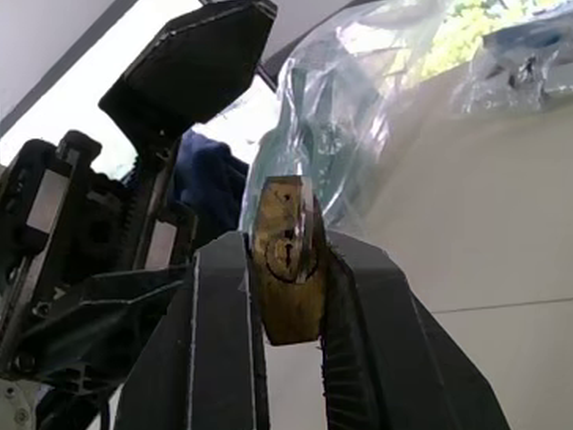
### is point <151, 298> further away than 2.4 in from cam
yes

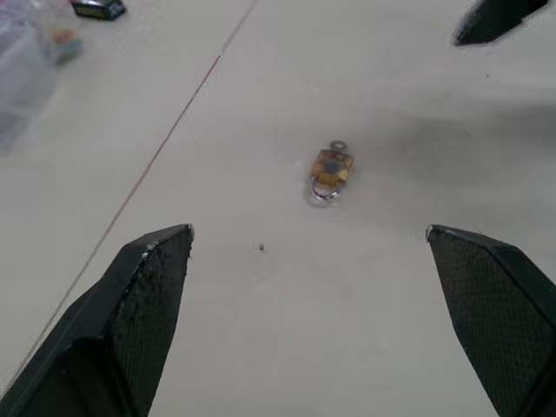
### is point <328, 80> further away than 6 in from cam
yes

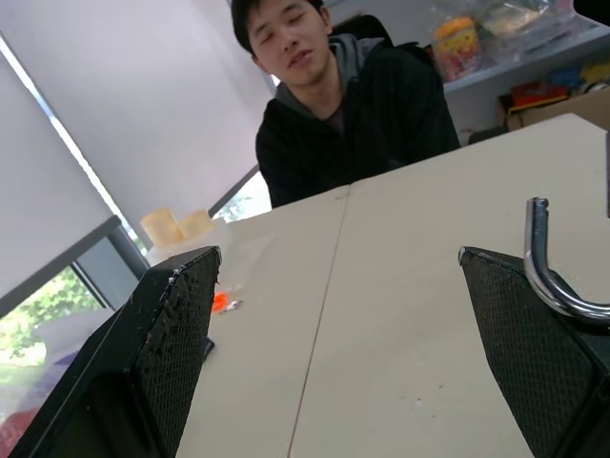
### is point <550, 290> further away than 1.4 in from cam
yes

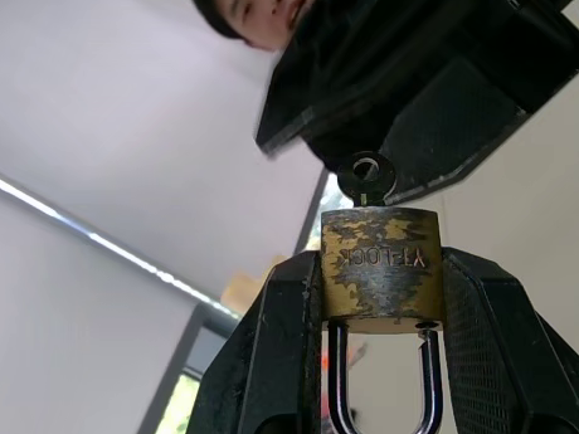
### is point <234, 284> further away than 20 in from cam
yes

